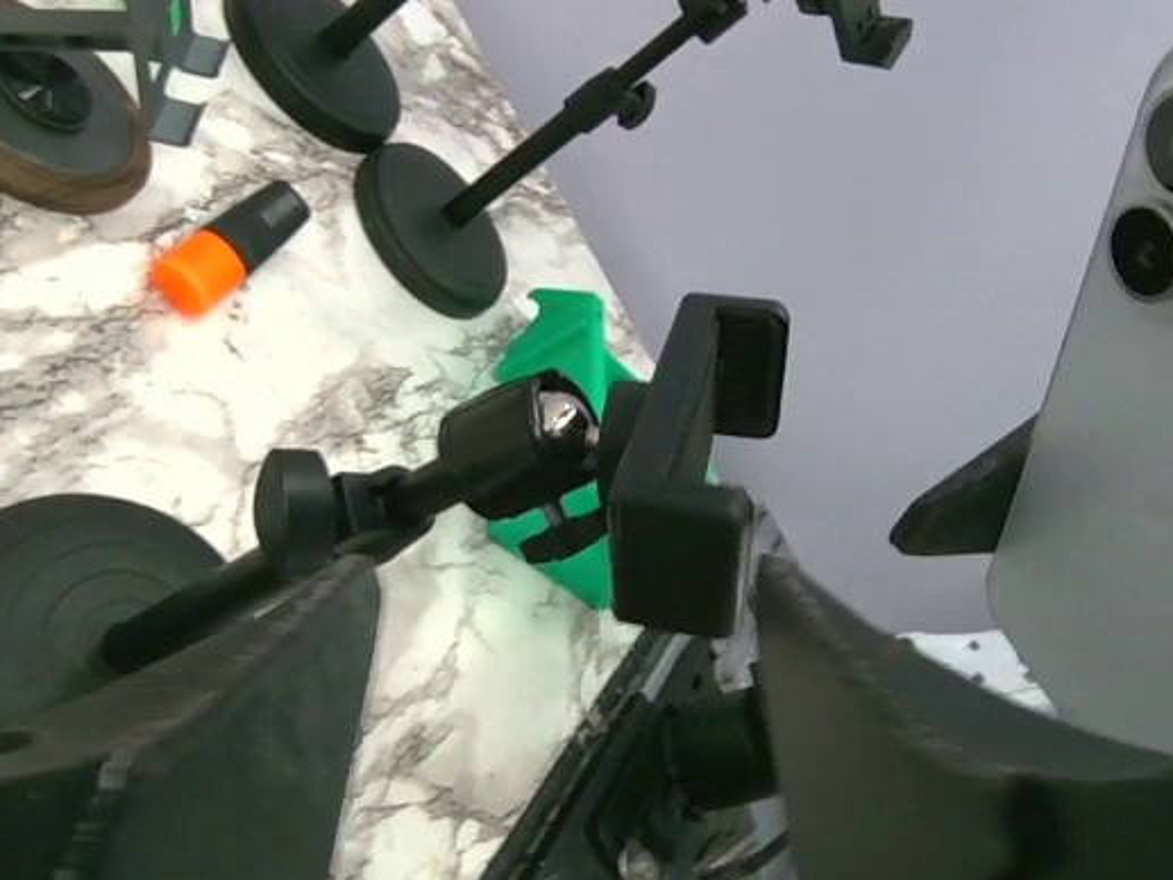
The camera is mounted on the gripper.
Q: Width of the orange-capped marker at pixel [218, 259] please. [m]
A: 0.027 metres
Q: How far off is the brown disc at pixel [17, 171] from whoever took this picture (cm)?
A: 32.0 centimetres
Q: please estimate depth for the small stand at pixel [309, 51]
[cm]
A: 48.5 centimetres
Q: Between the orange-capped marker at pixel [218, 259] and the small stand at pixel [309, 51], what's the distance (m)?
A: 0.182 metres
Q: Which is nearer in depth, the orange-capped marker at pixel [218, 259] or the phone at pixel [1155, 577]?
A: The phone
